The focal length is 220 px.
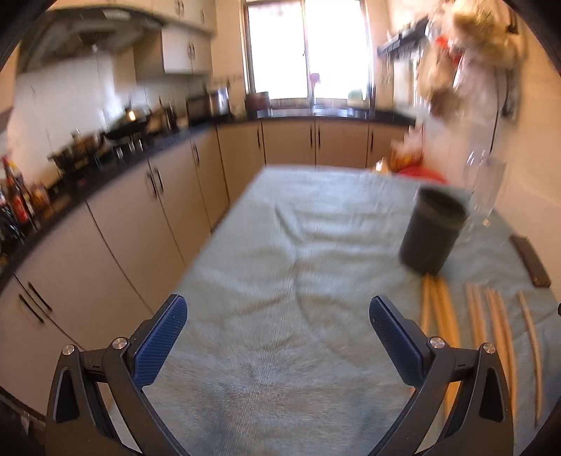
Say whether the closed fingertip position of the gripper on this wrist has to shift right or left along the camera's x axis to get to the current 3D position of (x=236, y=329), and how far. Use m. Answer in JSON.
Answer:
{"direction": "left", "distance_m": 0.044}

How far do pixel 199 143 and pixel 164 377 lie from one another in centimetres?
137.6

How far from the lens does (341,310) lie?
0.719ft

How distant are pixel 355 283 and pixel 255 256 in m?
0.14

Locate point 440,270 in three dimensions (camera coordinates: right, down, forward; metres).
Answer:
(0.238, 0.054, 0.248)

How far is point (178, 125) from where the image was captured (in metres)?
1.43

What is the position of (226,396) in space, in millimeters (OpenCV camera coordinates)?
(-46, 143, 147)

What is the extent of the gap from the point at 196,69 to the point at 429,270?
2036mm

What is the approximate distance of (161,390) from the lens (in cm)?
14.2

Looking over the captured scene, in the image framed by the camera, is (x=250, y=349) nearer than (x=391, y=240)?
Yes

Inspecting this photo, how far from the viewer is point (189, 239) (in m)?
1.26

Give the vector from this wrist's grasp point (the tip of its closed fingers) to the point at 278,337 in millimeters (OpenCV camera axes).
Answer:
(-1, 69, 68)

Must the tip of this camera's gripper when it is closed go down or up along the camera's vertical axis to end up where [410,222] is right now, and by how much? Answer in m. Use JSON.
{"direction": "up", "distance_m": 0.049}

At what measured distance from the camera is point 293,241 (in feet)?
1.05

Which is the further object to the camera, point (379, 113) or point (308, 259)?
point (379, 113)

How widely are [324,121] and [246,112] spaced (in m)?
0.76

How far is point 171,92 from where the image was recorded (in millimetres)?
1475

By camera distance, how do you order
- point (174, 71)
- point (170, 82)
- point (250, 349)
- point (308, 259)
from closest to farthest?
point (250, 349) < point (308, 259) < point (174, 71) < point (170, 82)

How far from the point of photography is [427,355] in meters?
0.06

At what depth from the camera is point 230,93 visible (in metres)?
1.70

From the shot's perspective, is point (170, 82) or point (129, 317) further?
point (170, 82)

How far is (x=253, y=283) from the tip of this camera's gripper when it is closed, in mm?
134

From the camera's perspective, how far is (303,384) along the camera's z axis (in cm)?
15.6

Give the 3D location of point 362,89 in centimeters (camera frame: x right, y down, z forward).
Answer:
(75.1, -129.5, 151.0)

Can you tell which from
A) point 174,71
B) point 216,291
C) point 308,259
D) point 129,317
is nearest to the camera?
point 216,291

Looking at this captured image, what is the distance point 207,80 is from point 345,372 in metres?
2.33

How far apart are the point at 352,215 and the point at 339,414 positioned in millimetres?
319
